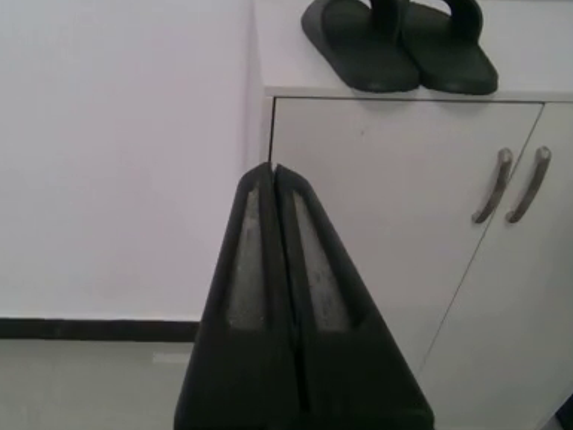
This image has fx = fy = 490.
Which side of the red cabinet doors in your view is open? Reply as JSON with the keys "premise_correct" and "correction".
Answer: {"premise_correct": false, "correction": "The cabinet doors are white, not red, and they are closed."}
Measure how much further back the surface at (453, 241) is relative to the surface at (439, 94). I need it in cm.
Answer: 11.9 centimeters
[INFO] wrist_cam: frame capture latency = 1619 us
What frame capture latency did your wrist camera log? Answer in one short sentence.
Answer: My wrist camera logged a frame capture latency of 1619 us.
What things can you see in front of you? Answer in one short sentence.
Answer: I can see my dark gripper fingers, a white cabinet with metal handles, a pair of dark slippers, a white wall, a black baseboard and the floor.
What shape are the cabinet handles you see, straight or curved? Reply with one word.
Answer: Curved
